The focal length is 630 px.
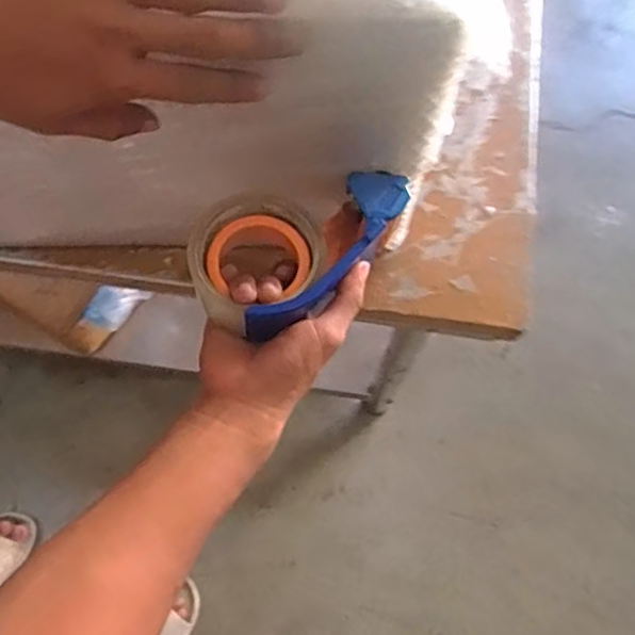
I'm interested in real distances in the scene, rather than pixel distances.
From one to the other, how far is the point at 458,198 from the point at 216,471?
377mm

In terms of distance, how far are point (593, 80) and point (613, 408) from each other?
0.912m

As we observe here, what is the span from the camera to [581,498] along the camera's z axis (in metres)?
1.252

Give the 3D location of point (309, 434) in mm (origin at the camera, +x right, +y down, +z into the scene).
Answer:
(-17, 249, 1347)

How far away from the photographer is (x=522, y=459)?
4.305ft

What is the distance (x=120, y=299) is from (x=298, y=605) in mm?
676

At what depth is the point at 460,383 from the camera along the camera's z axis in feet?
4.596

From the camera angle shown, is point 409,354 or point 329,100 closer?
point 329,100

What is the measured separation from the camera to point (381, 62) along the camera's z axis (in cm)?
36.2

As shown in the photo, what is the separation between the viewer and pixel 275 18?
33.1 centimetres

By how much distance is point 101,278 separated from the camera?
1.954ft

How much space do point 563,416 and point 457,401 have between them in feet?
0.727

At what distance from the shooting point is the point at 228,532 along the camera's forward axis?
1287 millimetres

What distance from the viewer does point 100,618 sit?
33.6 cm

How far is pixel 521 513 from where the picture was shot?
1.261 metres

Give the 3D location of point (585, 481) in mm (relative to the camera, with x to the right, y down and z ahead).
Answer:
(538, 328, 1266)

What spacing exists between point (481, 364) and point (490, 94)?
0.826 meters

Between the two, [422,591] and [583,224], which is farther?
[583,224]

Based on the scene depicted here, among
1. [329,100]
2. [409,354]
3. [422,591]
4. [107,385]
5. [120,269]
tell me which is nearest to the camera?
[329,100]

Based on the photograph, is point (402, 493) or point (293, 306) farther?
point (402, 493)

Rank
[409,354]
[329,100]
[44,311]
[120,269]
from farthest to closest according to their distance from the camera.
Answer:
1. [44,311]
2. [409,354]
3. [120,269]
4. [329,100]

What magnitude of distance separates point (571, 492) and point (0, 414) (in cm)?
119.9

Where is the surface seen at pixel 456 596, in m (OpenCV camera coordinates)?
(0.274, 0.548, 1.241)
